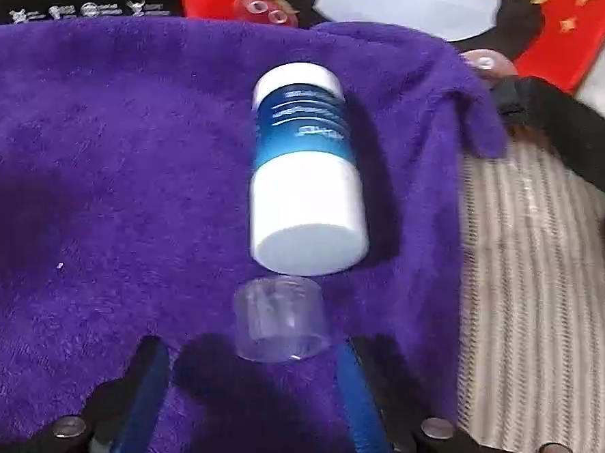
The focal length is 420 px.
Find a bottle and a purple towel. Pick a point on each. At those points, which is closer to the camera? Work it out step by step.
Bottle: pixel (306, 179), depth ≈ 12.4 cm
Purple towel: pixel (82, 213), depth ≈ 16.1 cm
Compare the depths: 12.4 < 16.1
Closer: bottle
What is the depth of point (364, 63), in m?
0.160
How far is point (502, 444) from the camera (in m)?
0.115
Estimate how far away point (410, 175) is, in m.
0.154
